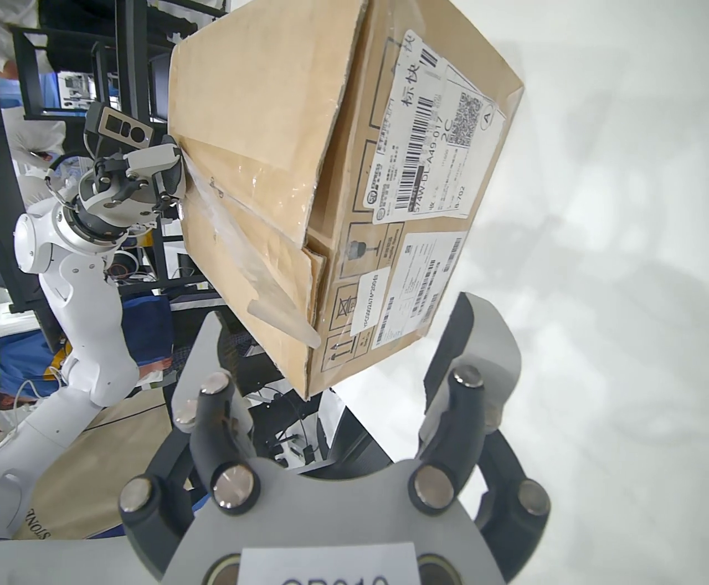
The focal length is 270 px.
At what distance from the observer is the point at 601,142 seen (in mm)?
160

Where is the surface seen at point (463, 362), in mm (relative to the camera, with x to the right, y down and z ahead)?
(35, 22, 81)

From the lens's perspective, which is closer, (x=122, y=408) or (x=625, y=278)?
(x=625, y=278)

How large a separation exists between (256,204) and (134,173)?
0.558 feet

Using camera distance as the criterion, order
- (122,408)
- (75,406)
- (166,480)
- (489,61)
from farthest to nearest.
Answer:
1. (122,408)
2. (75,406)
3. (489,61)
4. (166,480)

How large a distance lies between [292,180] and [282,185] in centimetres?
1.0

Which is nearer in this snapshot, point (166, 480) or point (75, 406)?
point (166, 480)

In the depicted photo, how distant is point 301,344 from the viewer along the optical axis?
0.176 meters

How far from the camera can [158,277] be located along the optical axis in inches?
29.66

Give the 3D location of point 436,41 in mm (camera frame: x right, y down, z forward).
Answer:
(41, -114, 113)

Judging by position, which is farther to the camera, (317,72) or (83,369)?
(83,369)

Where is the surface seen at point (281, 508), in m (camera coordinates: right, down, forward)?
(-0.013, 0.044, 0.052)

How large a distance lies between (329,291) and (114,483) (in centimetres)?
92.4

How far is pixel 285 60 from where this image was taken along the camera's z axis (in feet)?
0.402

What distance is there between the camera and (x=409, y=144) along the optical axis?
5.33 inches

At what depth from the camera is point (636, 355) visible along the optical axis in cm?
16.8

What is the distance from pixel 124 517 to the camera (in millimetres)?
58

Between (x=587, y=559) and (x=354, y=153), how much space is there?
37.9 cm

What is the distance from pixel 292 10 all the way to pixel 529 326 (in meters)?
0.260

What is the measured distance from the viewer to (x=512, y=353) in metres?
0.081

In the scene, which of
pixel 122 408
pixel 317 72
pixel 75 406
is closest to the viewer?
pixel 317 72

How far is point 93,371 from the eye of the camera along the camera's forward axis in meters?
0.417

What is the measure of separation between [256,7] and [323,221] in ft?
0.425
